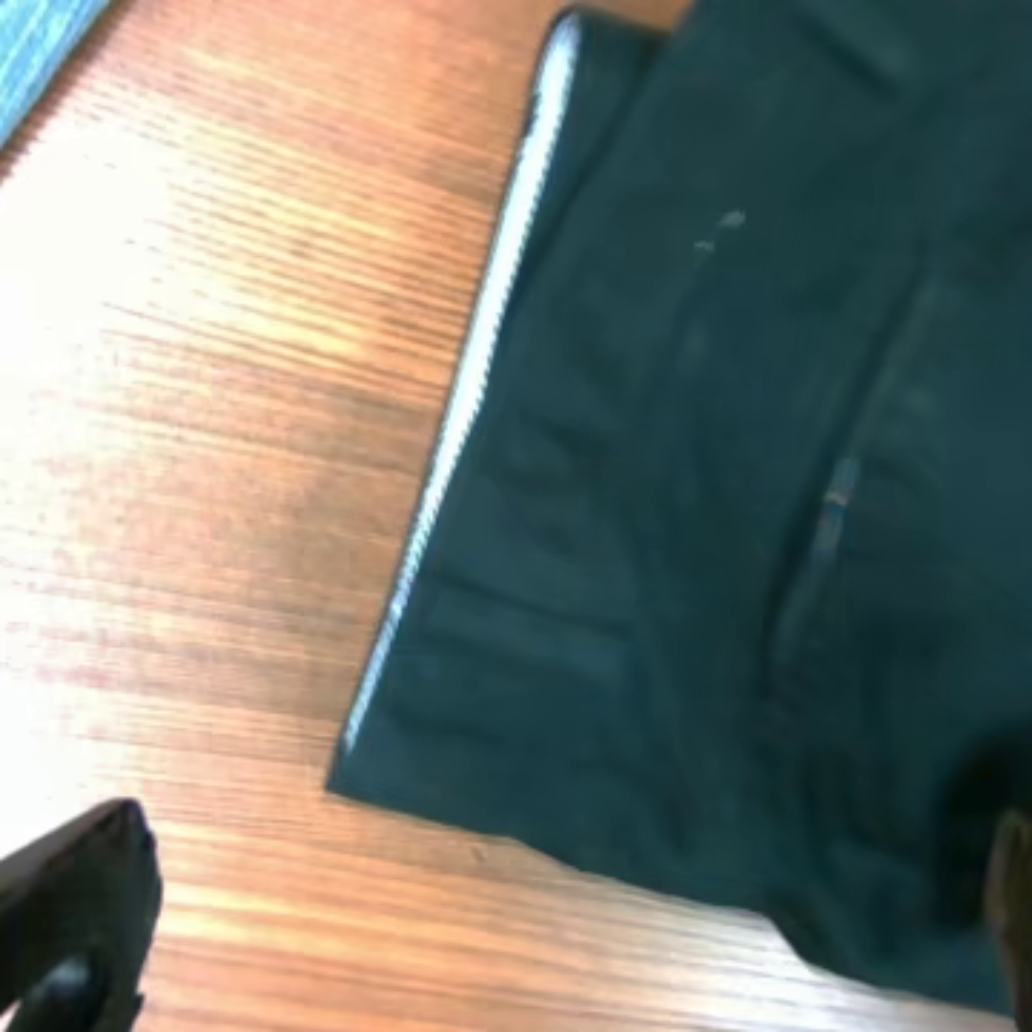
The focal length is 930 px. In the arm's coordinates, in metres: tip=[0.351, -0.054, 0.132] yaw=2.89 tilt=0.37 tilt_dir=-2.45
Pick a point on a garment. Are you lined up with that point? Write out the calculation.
Garment: pixel (958, 500)
Going straight down, the gripper lands at: (448, 564)
Gap right in the image ≈ 0.143 m
Gap up in the image ≈ 0.013 m
Image right, in the arm's axes = (cos(yaw), sin(yaw)) = (cos(2.89), sin(2.89)) = (-0.969, 0.249)
Image up, in the arm's axes = (-sin(yaw), cos(yaw)) = (-0.249, -0.969)
Move = gap right * image right + gap up * image up = 0.143 * (-0.969, 0.249) + 0.013 * (-0.249, -0.969) = (-0.142, 0.023) m
New position = tip + move = (0.351, -0.054) + (-0.142, 0.023) = (0.209, -0.031) m
Length of the move = sqrt((-0.142)^2 + 0.023^2) = 0.144 m
Lined up (within 0.02 m)? 0.144 >= 0.02, so no
